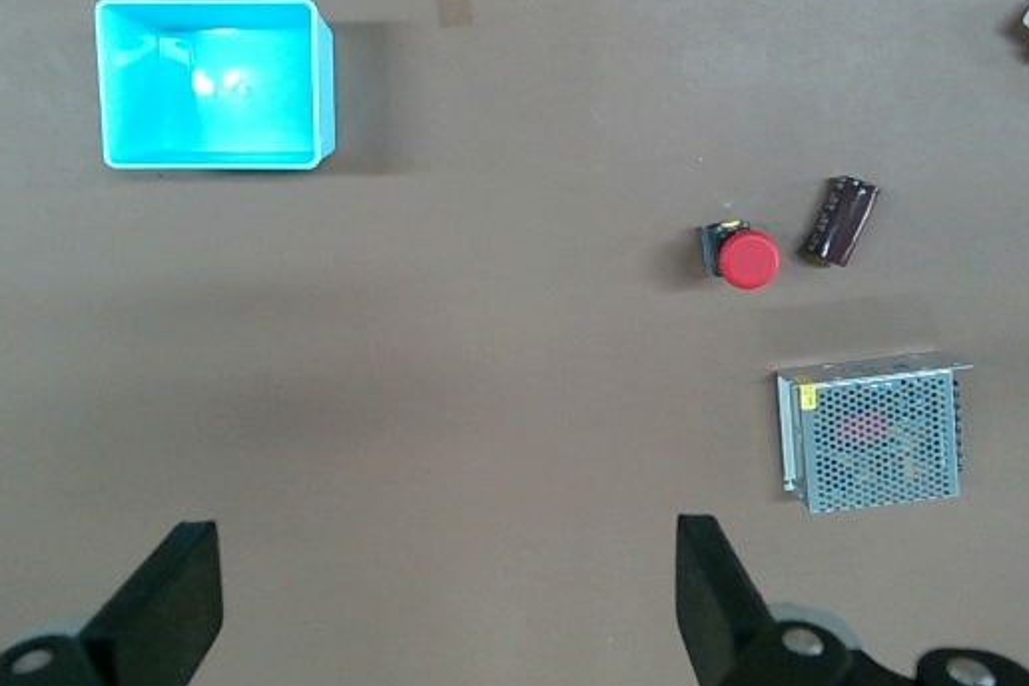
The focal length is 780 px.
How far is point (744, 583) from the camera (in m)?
0.122
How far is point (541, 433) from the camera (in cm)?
59.6
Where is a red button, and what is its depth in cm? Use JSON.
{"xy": [748, 254], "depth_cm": 49.9}
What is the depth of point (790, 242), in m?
0.573
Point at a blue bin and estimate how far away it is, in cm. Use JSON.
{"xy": [212, 84], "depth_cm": 56.7}
